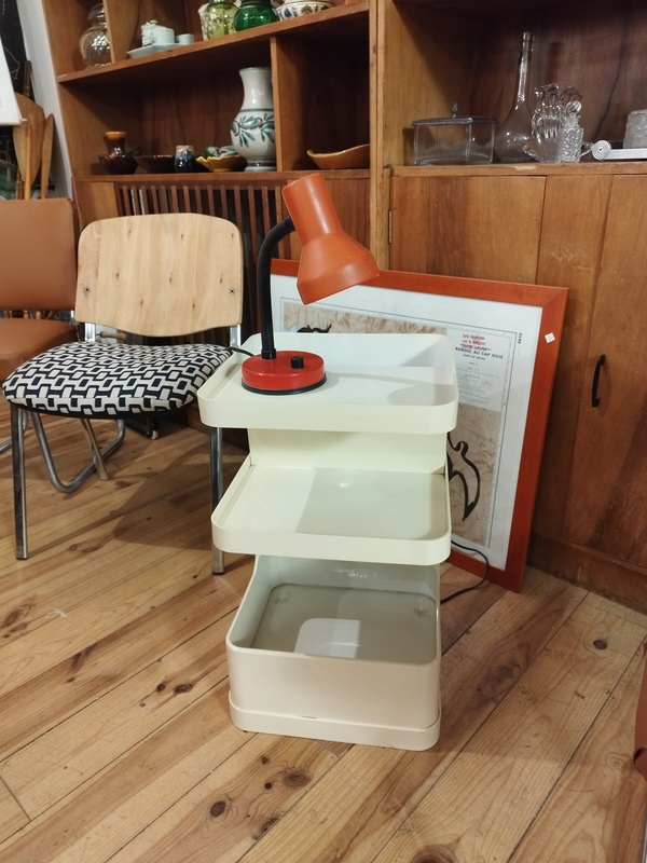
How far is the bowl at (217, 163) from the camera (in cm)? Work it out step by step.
Edge pixels: (198, 163), (244, 160)
True size: about 13.8 cm
Size in the image = sqrt((244 - 198)^2 + (163 - 160)^2) = 46 px
Focal length: about 600 px
Distance from the camera = focal length * true size / size in the image = 600 * 13.8 / 46 = 180.0 cm
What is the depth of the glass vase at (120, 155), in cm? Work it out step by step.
Edge pixels: (118, 130), (118, 175)
True size: about 15.8 cm
Size in the image = 175 - 130 = 45 px
Distance from the camera = focal length * true size / size in the image = 600 * 15.8 / 45 = 210.7 cm
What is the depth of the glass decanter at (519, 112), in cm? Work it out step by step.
Edge pixels: (523, 32), (522, 162)
True size: about 27.4 cm
Size in the image = sqrt((523 - 522)^2 + (162 - 32)^2) = 130 px
Distance from the camera = focal length * true size / size in the image = 600 * 27.4 / 130 = 126.5 cm
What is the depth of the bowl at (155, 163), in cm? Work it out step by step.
Edge pixels: (137, 164), (174, 164)
True size: about 12.3 cm
Size in the image = 174 - 137 = 37 px
Distance from the camera = focal length * true size / size in the image = 600 * 12.3 / 37 = 199.5 cm
